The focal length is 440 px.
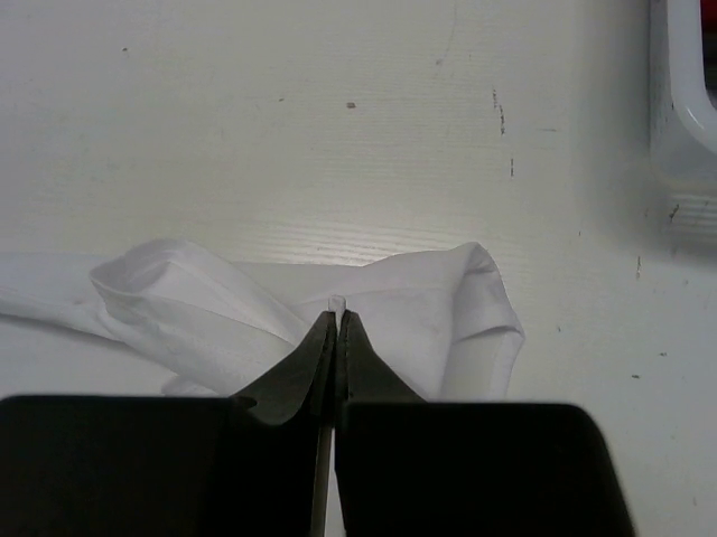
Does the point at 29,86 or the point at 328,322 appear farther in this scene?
the point at 29,86

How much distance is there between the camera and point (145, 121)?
1.141ft

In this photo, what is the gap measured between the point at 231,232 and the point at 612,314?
262 mm

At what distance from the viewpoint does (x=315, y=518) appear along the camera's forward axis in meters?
0.076

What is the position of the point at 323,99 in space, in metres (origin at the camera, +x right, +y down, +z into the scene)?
(-0.027, -0.134, 0.331)

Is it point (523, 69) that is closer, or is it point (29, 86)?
point (523, 69)

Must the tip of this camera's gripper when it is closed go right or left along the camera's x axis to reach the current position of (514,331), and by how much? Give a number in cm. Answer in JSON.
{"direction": "right", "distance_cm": 10.6}

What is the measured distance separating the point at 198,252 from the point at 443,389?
183 mm

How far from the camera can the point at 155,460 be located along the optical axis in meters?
0.031

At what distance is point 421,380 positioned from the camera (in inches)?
10.83

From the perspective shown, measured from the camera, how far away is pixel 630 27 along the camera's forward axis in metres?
0.311

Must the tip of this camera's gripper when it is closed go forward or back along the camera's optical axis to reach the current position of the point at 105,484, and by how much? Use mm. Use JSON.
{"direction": "back", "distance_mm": 120}

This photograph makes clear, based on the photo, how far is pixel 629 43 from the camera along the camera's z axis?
0.309 metres

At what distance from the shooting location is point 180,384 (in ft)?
0.973

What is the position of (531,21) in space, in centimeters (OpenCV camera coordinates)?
(12.8, -18.8, 32.2)

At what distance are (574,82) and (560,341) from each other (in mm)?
184

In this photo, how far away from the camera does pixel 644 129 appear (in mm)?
295

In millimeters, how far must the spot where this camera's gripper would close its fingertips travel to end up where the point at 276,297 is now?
164

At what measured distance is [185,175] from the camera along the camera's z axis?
33.3cm

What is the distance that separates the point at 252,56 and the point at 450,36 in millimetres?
155

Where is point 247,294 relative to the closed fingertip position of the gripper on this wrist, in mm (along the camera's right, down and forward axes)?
(-65, -4, 130)

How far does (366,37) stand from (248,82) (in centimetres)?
9.9

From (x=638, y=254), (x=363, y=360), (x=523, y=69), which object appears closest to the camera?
(x=363, y=360)

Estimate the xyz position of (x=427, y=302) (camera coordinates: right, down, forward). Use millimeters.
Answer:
(45, 18, 286)

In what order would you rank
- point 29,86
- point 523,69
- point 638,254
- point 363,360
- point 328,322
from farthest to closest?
1. point 29,86
2. point 523,69
3. point 638,254
4. point 328,322
5. point 363,360

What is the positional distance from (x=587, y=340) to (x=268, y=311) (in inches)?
7.93
